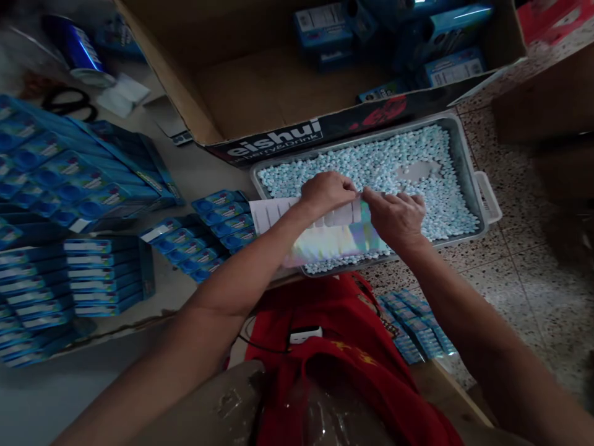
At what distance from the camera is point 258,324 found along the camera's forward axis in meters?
0.524

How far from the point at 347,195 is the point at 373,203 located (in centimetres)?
5.9

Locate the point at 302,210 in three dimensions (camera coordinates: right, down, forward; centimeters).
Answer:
(0.9, -2.4, 28.8)

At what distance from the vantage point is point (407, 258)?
1.003 feet

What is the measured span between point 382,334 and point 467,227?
40.7 centimetres

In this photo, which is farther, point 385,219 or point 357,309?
point 357,309

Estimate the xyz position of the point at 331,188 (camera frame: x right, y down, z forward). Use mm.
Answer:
(52, -67, 293)

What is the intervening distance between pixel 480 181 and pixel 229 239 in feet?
3.929

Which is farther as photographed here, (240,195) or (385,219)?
(240,195)

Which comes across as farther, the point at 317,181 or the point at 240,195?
the point at 240,195

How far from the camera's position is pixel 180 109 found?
0.318m

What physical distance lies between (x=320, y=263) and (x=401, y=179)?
341mm

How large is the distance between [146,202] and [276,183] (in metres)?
0.244

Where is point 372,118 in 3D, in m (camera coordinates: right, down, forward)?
(0.137, -0.246, 0.346)

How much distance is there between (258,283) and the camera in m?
0.274

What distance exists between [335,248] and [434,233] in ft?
0.873

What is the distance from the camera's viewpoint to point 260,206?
1.140ft

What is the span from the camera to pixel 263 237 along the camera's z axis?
0.950 feet

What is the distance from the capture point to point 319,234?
1.559 feet

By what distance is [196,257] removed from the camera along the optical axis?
17.17 inches

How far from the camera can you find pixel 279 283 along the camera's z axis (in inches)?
20.06
